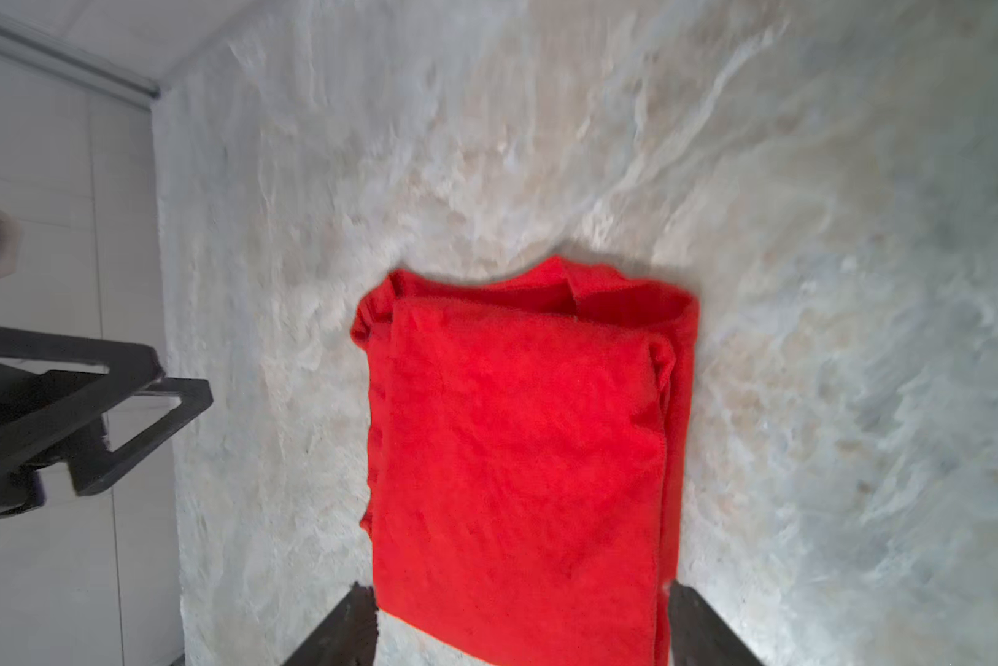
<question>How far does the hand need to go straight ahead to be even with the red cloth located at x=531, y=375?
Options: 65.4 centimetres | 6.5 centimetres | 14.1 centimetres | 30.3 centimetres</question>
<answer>14.1 centimetres</answer>
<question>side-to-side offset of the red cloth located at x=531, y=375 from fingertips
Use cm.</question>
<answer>right by 0.7 centimetres</answer>
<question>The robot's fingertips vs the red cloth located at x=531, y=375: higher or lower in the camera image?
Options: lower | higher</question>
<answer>lower</answer>
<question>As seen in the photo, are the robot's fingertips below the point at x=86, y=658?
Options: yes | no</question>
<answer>no</answer>
